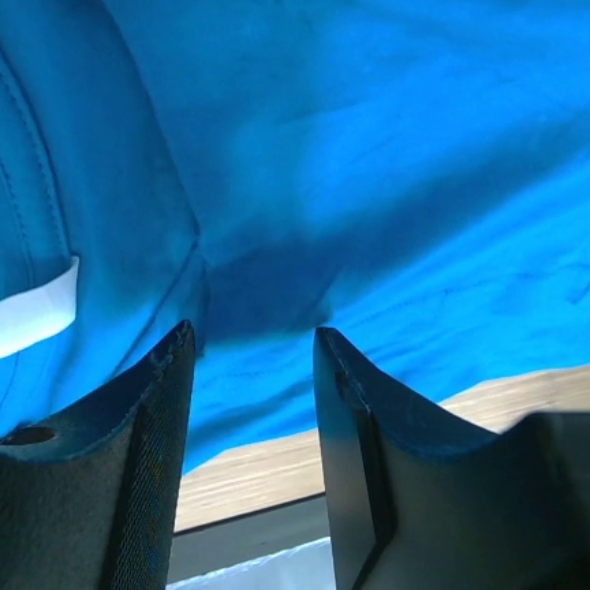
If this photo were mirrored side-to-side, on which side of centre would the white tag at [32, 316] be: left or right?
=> right
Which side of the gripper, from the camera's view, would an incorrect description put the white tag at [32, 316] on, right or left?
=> right
